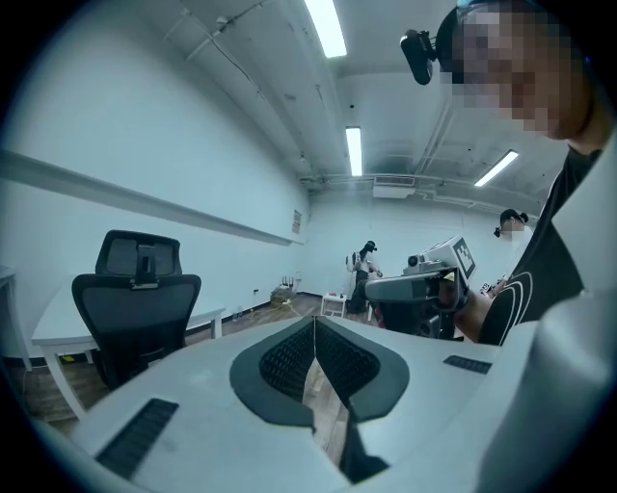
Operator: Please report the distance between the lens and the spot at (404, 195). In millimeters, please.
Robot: 2816 millimeters
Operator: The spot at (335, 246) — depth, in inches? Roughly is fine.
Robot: 138 inches
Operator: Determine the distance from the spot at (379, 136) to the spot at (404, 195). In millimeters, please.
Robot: 1457 millimeters
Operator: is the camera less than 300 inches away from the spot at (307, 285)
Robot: yes
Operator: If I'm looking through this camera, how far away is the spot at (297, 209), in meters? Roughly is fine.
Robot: 3.17 meters
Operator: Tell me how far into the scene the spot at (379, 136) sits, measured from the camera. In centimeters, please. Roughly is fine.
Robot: 196 centimeters
